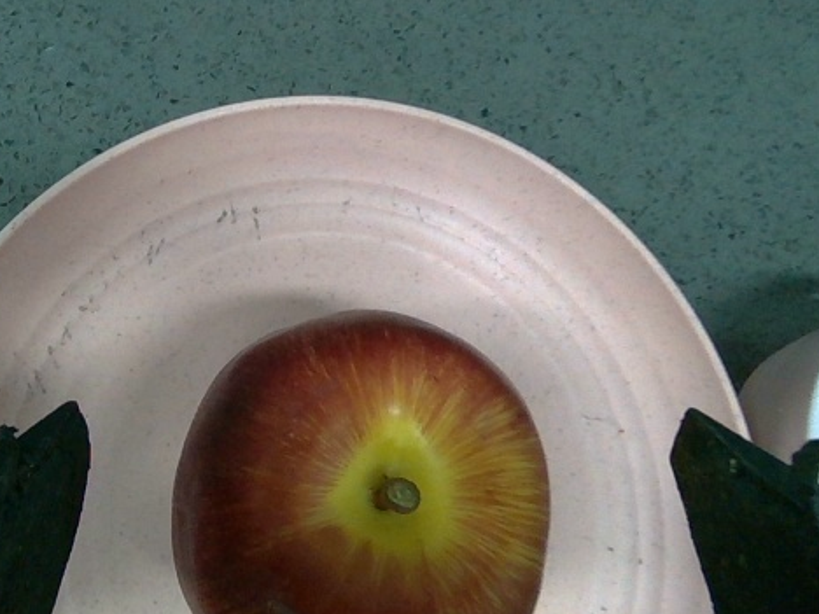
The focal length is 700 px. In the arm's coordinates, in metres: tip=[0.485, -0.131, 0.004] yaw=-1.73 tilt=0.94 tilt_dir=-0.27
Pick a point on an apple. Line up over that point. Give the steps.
Apple: pixel (363, 513)
Where the gripper would land: (345, 460)
Offset right in the picture ≈ 0.003 m
Offset up in the picture ≈ -0.009 m
Picture right, in the arm's axes = (cos(yaw), sin(yaw)) = (cos(-1.73), sin(-1.73)) = (-0.159, -0.987)
Picture up, in the arm's axes = (-sin(yaw), cos(yaw)) = (0.987, -0.159)
Move = offset right · picture right + offset up · picture up = 0.003 · (-0.159, -0.987) + (-0.009) · (0.987, -0.159) = (-0.009, -0.002) m
New position = tip + move = (0.485, -0.131) + (-0.009, -0.002) = (0.476, -0.133) m
Length of the move = √((-0.009)² + (-0.002)²) = 0.009 m
Lined up already (within 0.02 m)? 0.009 < 0.02, so yes
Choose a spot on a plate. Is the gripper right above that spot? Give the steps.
Plate: pixel (326, 207)
Where the gripper would land: (345, 460)
Offset right in the picture ≈ 0.007 m, ignoring height (the point only appears left of the landing spot because of the viewpoint)
Offset up in the picture ≈ 0.085 m
Picture right, in the arm's axes = (cos(yaw), sin(yaw)) = (cos(-1.73), sin(-1.73)) = (-0.159, -0.987)
Picture up, in the arm's axes = (-sin(yaw), cos(yaw)) = (0.987, -0.159)
Move = offset right · picture right + offset up · picture up = 0.007 · (-0.159, -0.987) + 0.085 · (0.987, -0.159) = (0.083, -0.020) m
New position = tip + move = (0.485, -0.131) + (0.083, -0.020) = (0.568, -0.151) m
Length of the move = √(0.083² + (-0.020)²) = 0.085 m
Lined up (within 0.02 m)? 0.085 ≥ 0.02, so no
